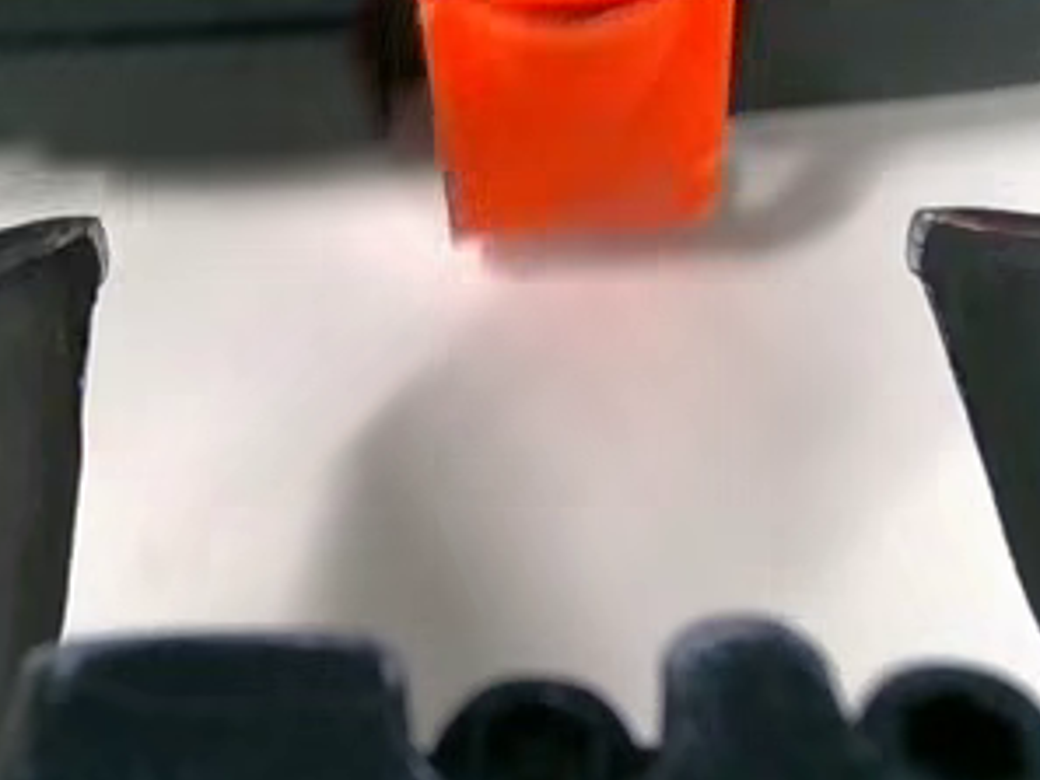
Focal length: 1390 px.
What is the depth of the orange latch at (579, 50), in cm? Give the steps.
Real size ≈ 2.8 cm
Edges: (427, 68), (730, 34)
Apparent size = sqrt((730 - 427)^2 + (68 - 34)^2) = 305 px
Distance = focal length * real size / apparent size = 1390 * 2.8 / 305 = 12.8 cm
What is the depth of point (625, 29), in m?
0.120
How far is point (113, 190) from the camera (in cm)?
15.9
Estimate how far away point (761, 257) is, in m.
0.146
